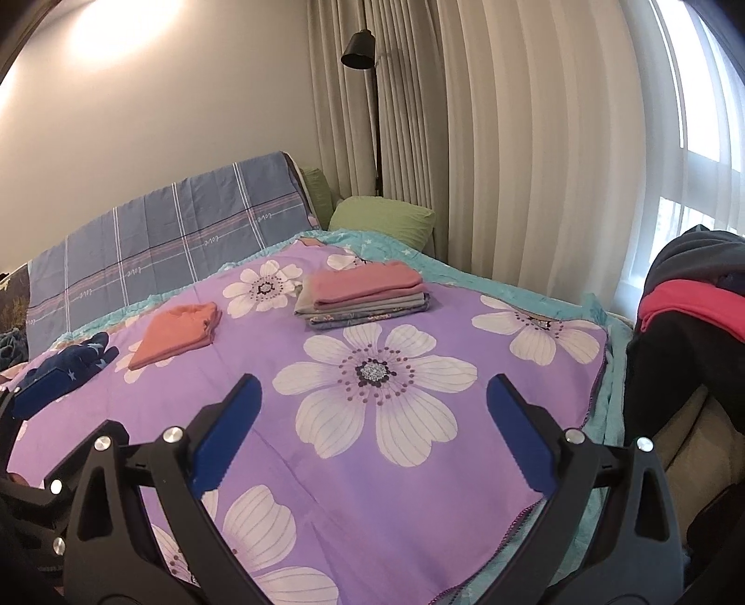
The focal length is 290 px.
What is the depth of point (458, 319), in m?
0.460
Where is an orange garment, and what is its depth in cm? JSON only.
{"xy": [177, 330], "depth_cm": 51.6}
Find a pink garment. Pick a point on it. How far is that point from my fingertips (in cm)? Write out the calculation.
Where the fingertips would meet: at (376, 374), depth ~ 12.9 cm
Pink garment: at (394, 276), depth ~ 52.6 cm
Ahead = object depth - fingertip depth = 52.6 - 12.9 = 39.7 cm
Right of the fingertips ~ 3.7 cm
Down from the fingertips ~ -7.2 cm
Straight-line distance = sqrt(ahead**2 + right**2 + down**2) = sqrt(39.7**2 + 3.7**2 + (-7.2)**2) = 40.5 cm
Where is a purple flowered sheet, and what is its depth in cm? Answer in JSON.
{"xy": [373, 481], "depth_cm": 23.2}
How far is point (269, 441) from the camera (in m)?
0.276
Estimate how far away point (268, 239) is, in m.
1.118
